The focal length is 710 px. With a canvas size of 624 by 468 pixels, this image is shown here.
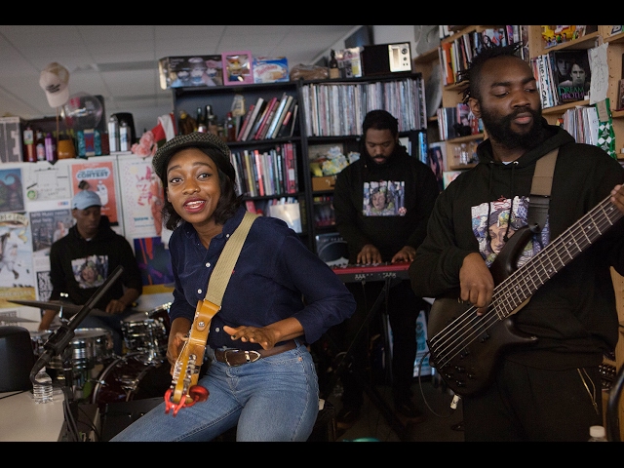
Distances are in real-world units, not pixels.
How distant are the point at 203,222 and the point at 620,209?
1.29m

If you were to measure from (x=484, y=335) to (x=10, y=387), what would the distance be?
157cm

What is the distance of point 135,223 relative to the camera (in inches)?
227

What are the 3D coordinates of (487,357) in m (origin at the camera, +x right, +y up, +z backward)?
(0.57, -0.40, -2.33)

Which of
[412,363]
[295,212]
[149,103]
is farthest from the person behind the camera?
[149,103]

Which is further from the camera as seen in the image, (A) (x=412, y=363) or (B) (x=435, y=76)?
(B) (x=435, y=76)

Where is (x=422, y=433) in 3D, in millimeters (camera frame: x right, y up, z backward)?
(652, -1174, -4191)

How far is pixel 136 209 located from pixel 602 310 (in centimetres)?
430

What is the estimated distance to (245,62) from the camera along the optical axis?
217 inches

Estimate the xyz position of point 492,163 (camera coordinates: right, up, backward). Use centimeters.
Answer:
(61, 24, -240)

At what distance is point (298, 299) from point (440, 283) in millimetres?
487

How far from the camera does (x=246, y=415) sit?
2.09 metres

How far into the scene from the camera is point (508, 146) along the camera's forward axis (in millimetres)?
2363

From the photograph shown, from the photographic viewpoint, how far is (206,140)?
7.87 ft

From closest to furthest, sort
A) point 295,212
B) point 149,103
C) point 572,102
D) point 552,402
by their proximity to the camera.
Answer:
point 552,402 → point 572,102 → point 295,212 → point 149,103

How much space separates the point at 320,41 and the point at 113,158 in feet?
12.9

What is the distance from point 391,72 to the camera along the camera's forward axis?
218 inches

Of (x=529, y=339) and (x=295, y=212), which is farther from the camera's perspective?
(x=295, y=212)

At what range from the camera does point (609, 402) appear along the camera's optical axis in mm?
1459

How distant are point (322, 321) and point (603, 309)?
86cm

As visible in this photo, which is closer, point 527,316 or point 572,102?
point 527,316

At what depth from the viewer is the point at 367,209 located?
15.4 feet

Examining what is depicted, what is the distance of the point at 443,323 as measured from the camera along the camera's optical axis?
8.36ft
